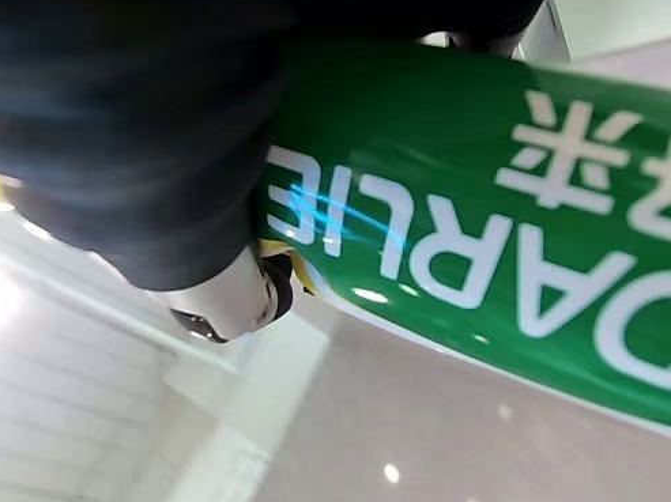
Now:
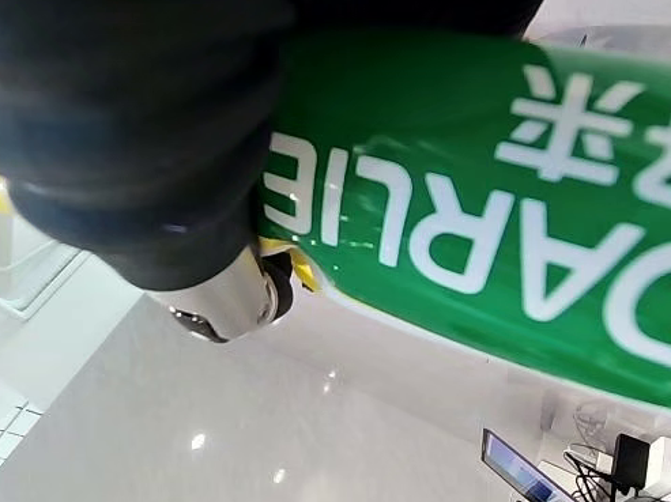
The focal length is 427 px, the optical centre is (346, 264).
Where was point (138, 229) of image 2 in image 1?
on the gripper
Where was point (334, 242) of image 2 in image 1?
moved
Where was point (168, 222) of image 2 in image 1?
on the gripper
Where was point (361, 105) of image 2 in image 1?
moved
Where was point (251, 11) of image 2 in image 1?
on the gripper
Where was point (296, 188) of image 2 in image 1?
moved
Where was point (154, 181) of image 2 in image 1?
on the gripper
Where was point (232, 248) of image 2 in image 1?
on the gripper
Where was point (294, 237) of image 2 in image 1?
moved
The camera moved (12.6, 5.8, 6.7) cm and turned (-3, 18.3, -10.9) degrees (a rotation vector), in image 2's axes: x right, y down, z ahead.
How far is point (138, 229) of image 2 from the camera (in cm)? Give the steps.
Match in image 1: it moves with the camera, so can't triangulate
Depth ≈ 6.6 cm
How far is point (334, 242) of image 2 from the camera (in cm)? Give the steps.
Match in image 1: it moved, so can't triangulate
Depth ≈ 7.9 cm
